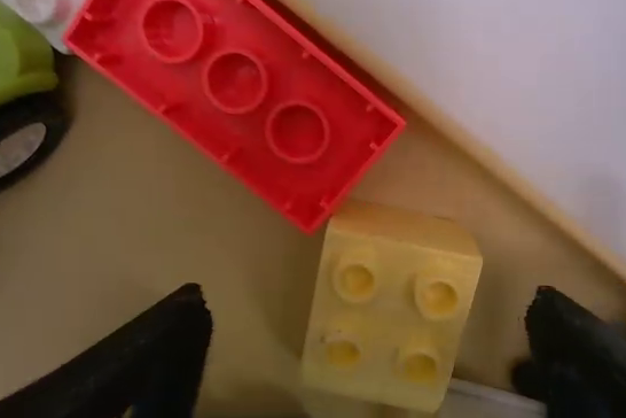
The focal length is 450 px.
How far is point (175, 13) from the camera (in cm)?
9.1
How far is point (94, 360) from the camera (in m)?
0.06
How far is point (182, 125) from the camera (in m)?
0.09
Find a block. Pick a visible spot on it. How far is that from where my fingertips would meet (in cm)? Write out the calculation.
Where the fingertips would meet: pixel (366, 310), depth ≈ 9.5 cm
Block: pixel (398, 270), depth ≈ 9.1 cm
Ahead = object depth - fingertip depth = 9.1 - 9.5 = -0.4 cm
Right of the fingertips ≈ 0.7 cm
Down from the fingertips ≈ -0.9 cm
Straight-line distance = sqrt(ahead^2 + right^2 + down^2) = sqrt((-0.4)^2 + 0.7^2 + (-0.9)^2) = 1.2 cm
